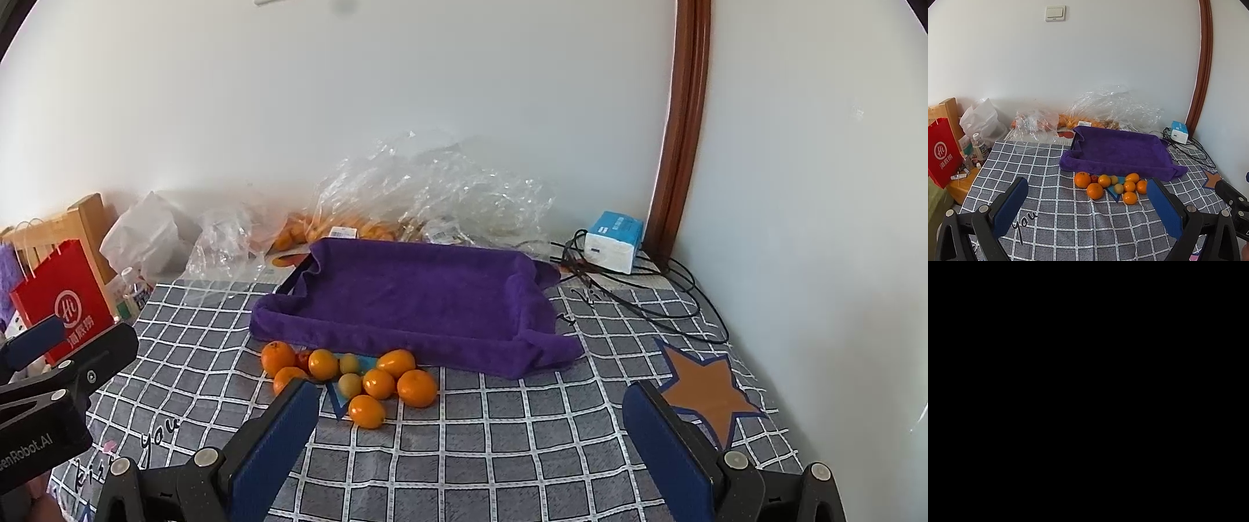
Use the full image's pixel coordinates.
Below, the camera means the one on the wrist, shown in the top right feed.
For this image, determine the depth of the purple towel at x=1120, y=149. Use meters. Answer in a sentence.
In this image, the depth of the purple towel at x=1120, y=149 is roughly 0.504 m.

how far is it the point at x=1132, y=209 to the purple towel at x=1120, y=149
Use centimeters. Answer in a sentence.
The purple towel at x=1120, y=149 lies at a distance from the point at x=1132, y=209 of about 24.5 cm.

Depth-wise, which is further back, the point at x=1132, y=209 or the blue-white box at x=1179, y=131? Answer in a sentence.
Out of the point at x=1132, y=209 and the blue-white box at x=1179, y=131, the one further from the camera is the blue-white box at x=1179, y=131.

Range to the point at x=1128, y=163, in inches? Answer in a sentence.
From where the picture was taken, the point at x=1128, y=163 is about 17.1 in away.

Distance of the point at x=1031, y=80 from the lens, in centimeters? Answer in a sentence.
The point at x=1031, y=80 is at a depth of 60.5 cm.

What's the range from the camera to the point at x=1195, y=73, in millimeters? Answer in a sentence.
The depth of the point at x=1195, y=73 is 600 mm.

